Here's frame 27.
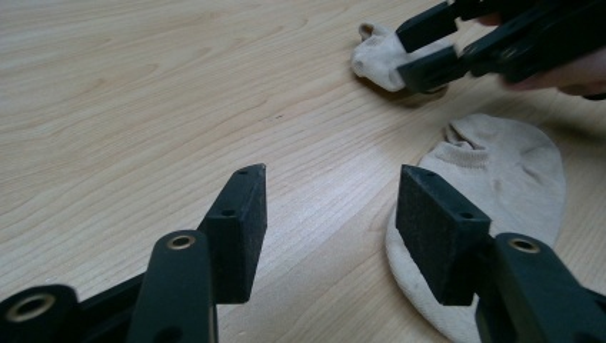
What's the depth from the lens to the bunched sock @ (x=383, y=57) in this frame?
247 millimeters
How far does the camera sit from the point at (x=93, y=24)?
296 millimeters
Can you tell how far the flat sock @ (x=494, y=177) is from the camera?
203 millimeters
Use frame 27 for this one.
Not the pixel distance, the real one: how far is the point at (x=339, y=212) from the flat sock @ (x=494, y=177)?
110 millimeters
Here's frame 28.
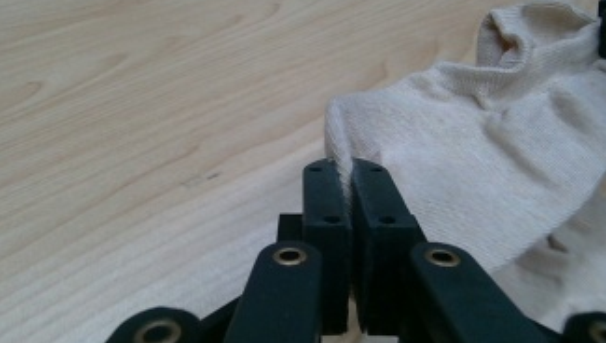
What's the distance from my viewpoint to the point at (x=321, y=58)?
260 millimeters
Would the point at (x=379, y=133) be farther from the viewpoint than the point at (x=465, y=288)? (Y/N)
Y
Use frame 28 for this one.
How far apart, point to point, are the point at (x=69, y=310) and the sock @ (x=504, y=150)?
167 millimeters
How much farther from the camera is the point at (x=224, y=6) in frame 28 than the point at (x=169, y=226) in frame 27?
126 millimeters
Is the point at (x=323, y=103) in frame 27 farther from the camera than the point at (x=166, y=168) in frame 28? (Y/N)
Y
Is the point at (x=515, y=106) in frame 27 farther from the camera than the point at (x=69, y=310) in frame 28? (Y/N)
Y
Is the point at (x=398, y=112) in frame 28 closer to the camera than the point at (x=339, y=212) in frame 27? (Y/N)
Y
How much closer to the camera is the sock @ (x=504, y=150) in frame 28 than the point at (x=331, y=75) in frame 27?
132 millimeters
